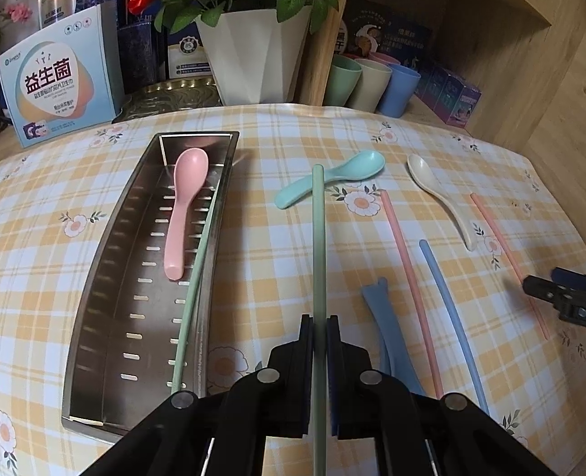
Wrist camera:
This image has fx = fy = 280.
Between pixel x=537, y=247 and pixel x=504, y=50, the nearer to the camera turns out to be pixel x=537, y=247.
Pixel x=295, y=262 appears at a camera distance of 0.230 m.
Between pixel x=473, y=290 and pixel x=213, y=323, the more distant from the lens is pixel x=473, y=290.
Of pixel x=553, y=252 and pixel x=555, y=226, the camera is farther from pixel x=555, y=226.
In the real scene, pixel x=537, y=247 and pixel x=473, y=290 are separated by 0.189 m, point to point.
The real-world distance between pixel x=504, y=50 and pixel x=555, y=226 is approximately 0.394 m.
The Euclidean distance from pixel x=553, y=252 to pixel x=295, y=262 measures 0.406 m.
